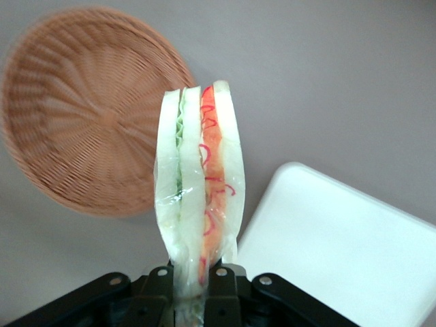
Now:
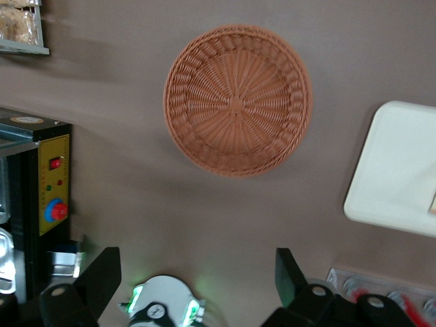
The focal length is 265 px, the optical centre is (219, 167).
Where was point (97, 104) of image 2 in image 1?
out of view
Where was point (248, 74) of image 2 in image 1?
[132, 84]
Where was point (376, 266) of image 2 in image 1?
out of view
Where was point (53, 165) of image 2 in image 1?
out of view
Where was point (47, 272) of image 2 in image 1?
out of view
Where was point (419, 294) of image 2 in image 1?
out of view
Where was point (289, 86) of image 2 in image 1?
hidden
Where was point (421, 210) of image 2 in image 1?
hidden
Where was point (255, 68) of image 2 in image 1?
[142, 79]
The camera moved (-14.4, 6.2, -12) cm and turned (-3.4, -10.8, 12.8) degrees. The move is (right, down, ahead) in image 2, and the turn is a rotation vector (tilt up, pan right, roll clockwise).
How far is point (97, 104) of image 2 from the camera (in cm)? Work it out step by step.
In image 1: out of view, so can't triangulate
Estimated depth ≈ 61.6 cm
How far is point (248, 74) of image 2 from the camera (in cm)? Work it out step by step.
In image 1: (132, 84)
Lens distortion: small
Without the rotation = (132, 84) rotated by (3.4, 10.8, -12.8) degrees = (166, 86)
Parallax in x = 166 − 248 = -82 px
Pixels from centre = 166 − 219 = -53 px
Depth = (focal length × move right − pixels from centre × move ahead) / parallax = (265 × (-14.4) − (-53) × (-12)) / (-82) = (-3816 − 636) / (-82) = -4452 / (-82) = 54.3 cm
